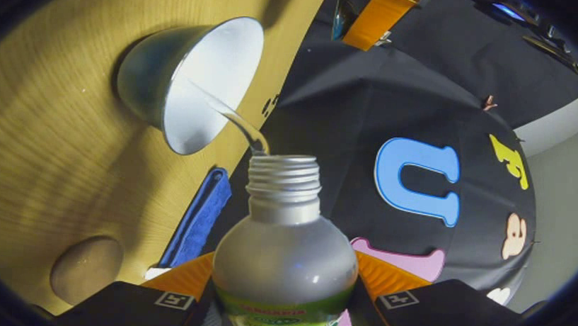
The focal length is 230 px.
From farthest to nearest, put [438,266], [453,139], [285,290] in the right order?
1. [453,139]
2. [438,266]
3. [285,290]

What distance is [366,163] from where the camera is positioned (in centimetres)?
60.4

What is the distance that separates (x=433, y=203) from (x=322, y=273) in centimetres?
62.1

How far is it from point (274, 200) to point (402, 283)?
76mm

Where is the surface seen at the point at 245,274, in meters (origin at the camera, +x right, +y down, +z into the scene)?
(-0.017, 0.050, 0.079)

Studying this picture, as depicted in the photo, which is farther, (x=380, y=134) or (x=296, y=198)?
(x=380, y=134)

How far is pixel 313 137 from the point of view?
0.632m

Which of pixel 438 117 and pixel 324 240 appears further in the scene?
pixel 438 117

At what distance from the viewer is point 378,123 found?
620 millimetres

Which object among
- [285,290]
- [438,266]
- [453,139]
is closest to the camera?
[285,290]

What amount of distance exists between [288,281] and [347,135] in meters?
0.585

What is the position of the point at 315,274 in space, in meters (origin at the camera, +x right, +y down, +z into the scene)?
(0.011, 0.050, 0.079)

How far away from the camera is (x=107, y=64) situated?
69mm

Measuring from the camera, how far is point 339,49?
57.2 cm

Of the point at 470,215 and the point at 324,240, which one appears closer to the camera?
the point at 324,240

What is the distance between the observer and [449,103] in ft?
2.082

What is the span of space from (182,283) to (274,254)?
51mm

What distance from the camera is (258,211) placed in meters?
0.092

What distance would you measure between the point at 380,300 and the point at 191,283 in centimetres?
8.4

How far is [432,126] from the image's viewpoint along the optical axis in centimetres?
62.7

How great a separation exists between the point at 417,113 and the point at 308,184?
0.702 metres

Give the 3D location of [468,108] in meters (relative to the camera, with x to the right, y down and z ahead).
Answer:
(0.674, -0.233, 0.622)

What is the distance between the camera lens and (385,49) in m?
0.539
